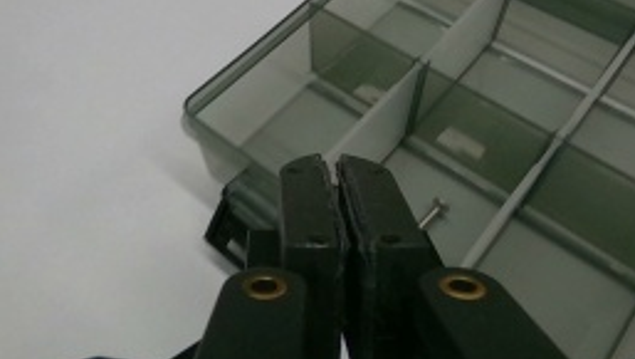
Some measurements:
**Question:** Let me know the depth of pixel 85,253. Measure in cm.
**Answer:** 18.8 cm.

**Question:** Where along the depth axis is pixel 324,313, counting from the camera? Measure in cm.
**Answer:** 7.7 cm.

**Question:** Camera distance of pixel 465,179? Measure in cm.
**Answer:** 20.1 cm.

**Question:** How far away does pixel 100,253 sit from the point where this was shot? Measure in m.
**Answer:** 0.188 m.

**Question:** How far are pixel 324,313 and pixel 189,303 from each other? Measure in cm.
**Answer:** 11.3 cm.

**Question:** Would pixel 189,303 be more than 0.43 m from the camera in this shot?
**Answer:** No.

